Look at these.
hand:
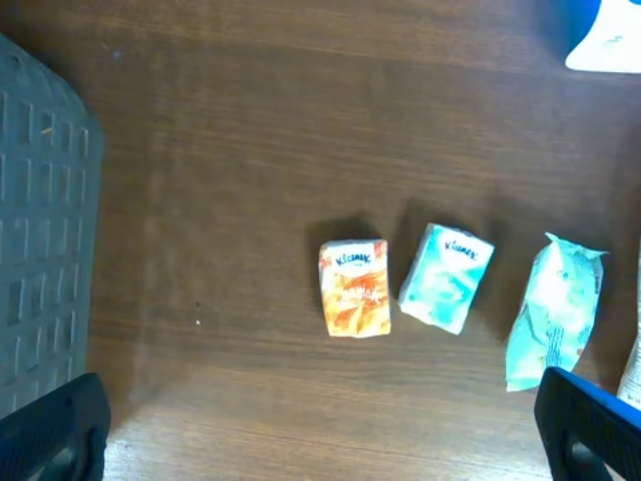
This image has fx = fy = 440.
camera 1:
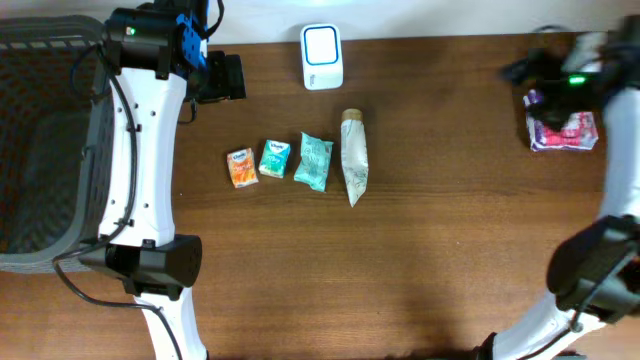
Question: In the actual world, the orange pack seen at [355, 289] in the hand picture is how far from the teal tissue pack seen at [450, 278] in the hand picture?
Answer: approximately 7.5 centimeters

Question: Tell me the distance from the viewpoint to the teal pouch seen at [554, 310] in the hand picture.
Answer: approximately 32.0 centimeters

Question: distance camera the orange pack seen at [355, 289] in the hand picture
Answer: approximately 34.6 centimeters

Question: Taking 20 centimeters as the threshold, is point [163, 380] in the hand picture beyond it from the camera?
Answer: yes

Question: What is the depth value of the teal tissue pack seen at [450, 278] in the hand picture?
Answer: approximately 33.8 centimeters

